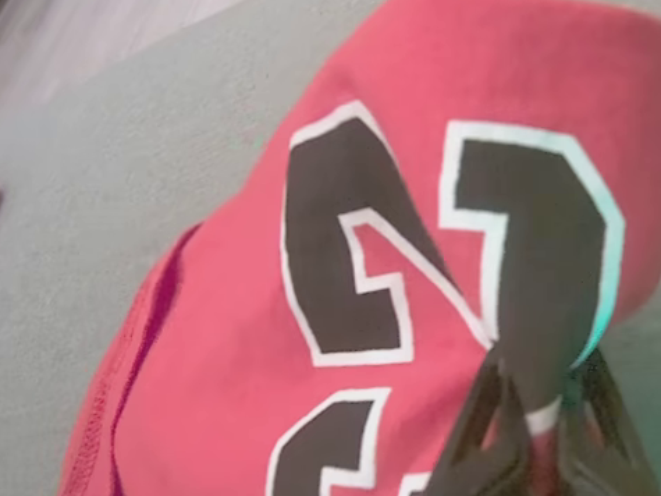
1. Tell me how far into the scene point (226, 110) sits, measured from the camera.
Approximately 14.2 inches.
2. If I'm looking through this camera, how far away is the garment near (422, 277)?
Approximately 4.5 inches.
3. How much distance separates the camera from point (518, 88)?
Approximately 3.5 inches.
4. Would point (109, 145) be more than 9 inches from the camera in this shot?
Yes.
5. Say whether point (155, 68) is located less than 7.9 inches from the camera that shot this.
No.
6. Tell me the distance from the viewpoint to point (471, 179).
Approximately 3.5 inches.
